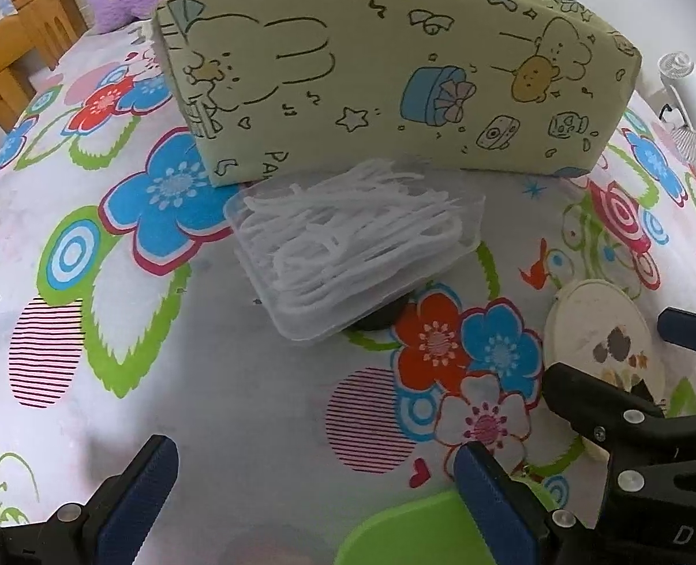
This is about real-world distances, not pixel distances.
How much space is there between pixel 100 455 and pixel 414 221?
15.3cm

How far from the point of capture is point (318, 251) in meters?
0.115

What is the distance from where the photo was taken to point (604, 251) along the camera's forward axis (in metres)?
0.161

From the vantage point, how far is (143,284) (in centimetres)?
13.7

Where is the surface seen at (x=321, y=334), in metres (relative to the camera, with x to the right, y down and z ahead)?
(-0.008, 0.017, 0.113)

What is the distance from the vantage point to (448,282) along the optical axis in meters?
0.144

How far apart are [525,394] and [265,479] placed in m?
0.105

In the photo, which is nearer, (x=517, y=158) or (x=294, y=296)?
(x=294, y=296)

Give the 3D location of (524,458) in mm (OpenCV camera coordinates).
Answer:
(72, 65, 114)

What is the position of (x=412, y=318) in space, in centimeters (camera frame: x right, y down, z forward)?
(2.5, 1.4, 13.6)

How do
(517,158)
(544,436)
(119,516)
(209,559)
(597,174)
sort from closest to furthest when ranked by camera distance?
1. (119,516)
2. (209,559)
3. (544,436)
4. (517,158)
5. (597,174)

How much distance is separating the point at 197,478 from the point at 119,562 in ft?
0.180

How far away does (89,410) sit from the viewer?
0.111 metres

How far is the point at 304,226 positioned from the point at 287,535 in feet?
0.356

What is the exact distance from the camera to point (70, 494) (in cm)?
9.3

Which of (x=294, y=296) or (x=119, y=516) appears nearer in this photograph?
(x=119, y=516)

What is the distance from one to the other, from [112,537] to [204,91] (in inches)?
5.52

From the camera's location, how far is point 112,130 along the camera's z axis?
0.186 m

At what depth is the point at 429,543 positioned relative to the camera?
94mm

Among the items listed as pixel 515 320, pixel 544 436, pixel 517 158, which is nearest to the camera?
pixel 544 436

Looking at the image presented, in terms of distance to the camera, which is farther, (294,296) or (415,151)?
(415,151)

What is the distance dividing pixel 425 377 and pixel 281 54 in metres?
0.126

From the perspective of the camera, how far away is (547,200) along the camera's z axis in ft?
0.561
